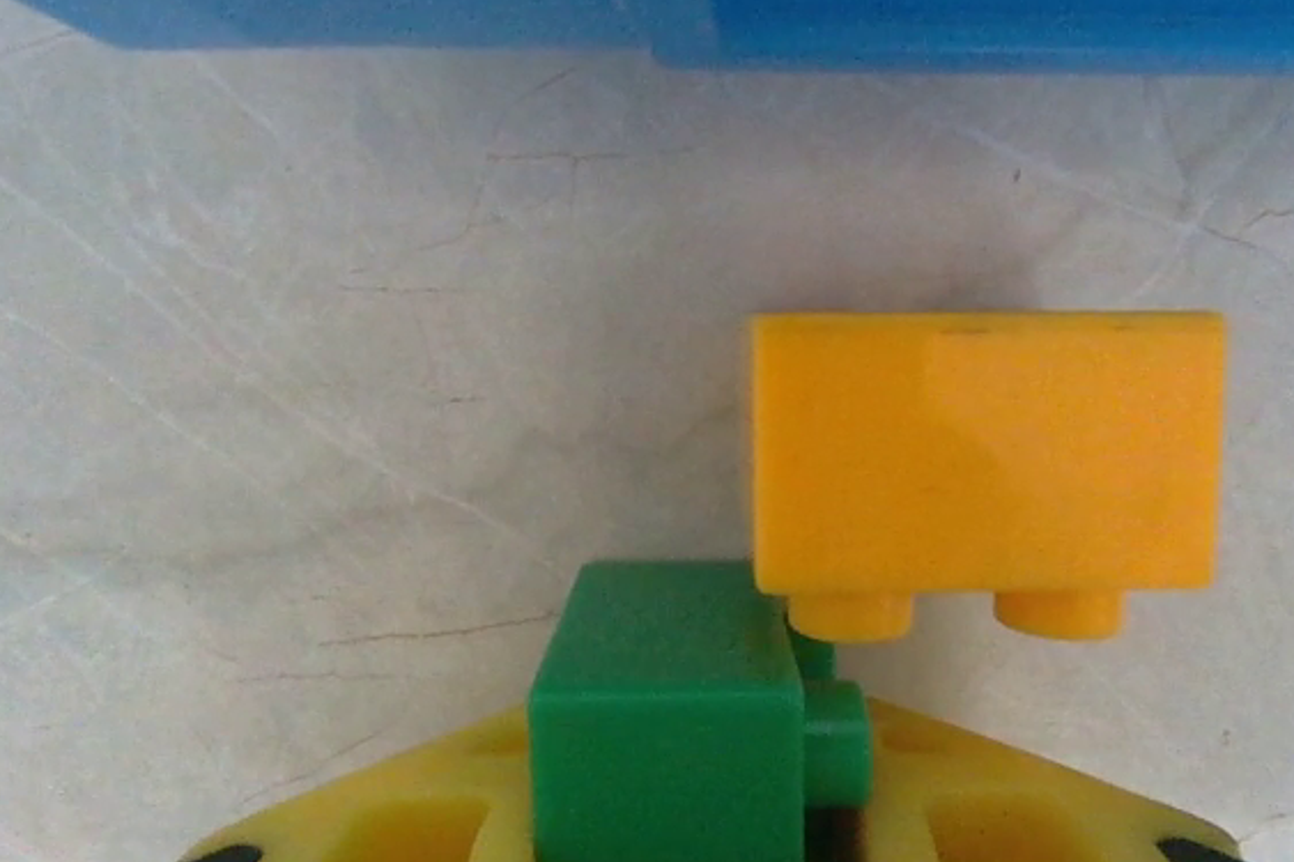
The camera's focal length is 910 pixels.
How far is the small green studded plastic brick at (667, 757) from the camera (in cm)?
6.6
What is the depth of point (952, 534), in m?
0.06
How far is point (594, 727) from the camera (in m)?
0.06
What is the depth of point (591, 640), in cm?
7.2
